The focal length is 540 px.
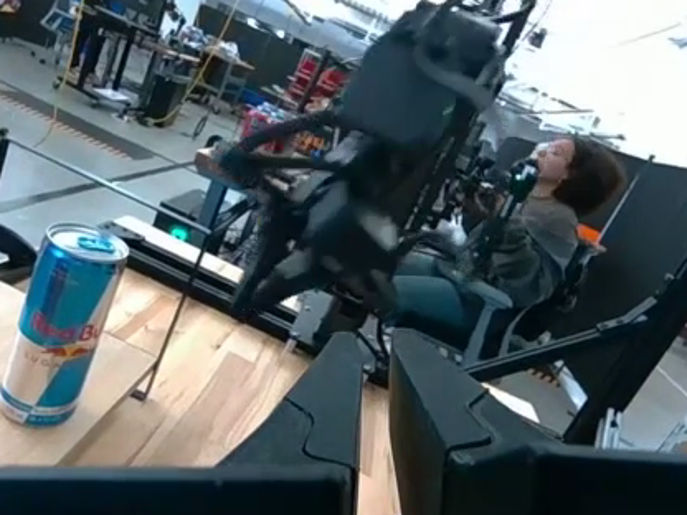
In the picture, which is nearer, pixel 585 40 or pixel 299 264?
pixel 299 264

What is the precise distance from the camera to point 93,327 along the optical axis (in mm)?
350

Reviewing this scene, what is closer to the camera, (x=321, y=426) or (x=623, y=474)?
(x=623, y=474)

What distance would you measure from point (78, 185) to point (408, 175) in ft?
12.22

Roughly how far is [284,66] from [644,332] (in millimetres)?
4968

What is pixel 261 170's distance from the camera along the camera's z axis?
1.185ft

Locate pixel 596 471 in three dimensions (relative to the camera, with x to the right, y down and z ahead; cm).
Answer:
(1.7, 1.5, 3.7)

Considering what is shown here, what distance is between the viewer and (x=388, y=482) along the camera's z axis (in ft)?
1.83

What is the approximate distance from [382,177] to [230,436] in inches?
12.06

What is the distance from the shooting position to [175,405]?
52.1 cm

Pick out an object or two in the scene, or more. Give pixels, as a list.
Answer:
- seated person [534,236]

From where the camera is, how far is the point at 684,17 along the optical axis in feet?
14.64

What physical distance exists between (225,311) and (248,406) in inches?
8.34

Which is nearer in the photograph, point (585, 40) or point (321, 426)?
point (321, 426)

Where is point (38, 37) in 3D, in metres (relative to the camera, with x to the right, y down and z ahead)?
(-3.159, -2.286, 5.363)

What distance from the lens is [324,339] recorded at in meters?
0.75

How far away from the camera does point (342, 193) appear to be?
1.188 feet

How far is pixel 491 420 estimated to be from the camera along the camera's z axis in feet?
0.22
